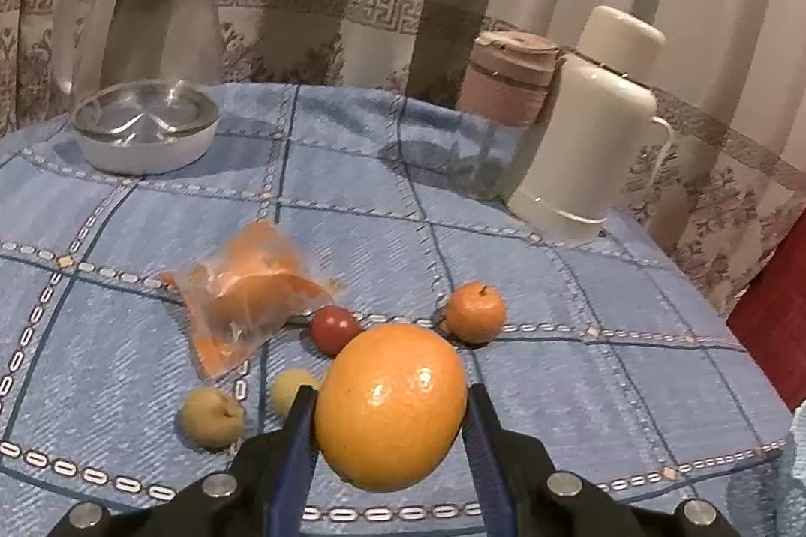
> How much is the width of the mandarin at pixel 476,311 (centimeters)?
3.9 centimeters wide.
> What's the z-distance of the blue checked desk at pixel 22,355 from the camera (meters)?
It's roughly 0.184 meters from the lens.
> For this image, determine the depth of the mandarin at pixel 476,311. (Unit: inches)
It's roughly 11.2 inches from the lens.
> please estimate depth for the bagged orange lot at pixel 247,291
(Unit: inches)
It's 9.1 inches away.
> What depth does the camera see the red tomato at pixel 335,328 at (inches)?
It's 9.9 inches away.
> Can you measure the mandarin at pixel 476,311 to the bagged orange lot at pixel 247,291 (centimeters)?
Straight line: 13.9 centimeters.
